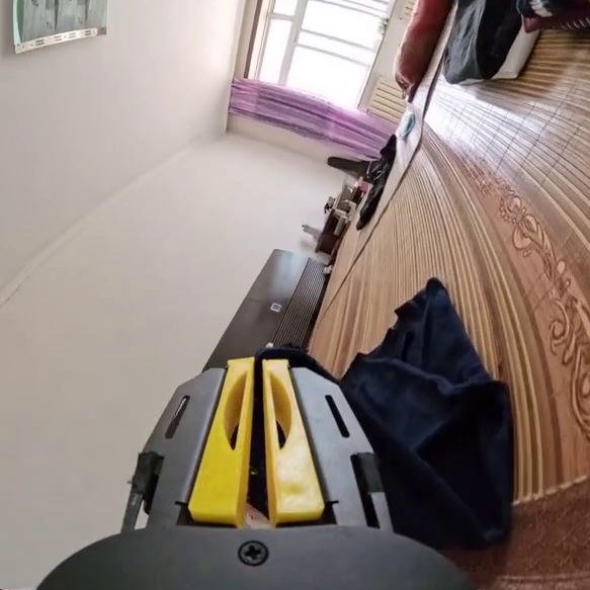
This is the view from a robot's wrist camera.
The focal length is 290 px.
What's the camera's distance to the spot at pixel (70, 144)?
Approximately 221.4 cm
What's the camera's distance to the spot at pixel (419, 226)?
Approximately 74.6 cm
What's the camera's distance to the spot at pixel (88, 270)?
Approximately 253.0 cm
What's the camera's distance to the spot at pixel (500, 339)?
Approximately 26.7 cm
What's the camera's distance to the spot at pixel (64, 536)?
Approximately 105.9 cm
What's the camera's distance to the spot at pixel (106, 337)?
Approximately 214.7 cm
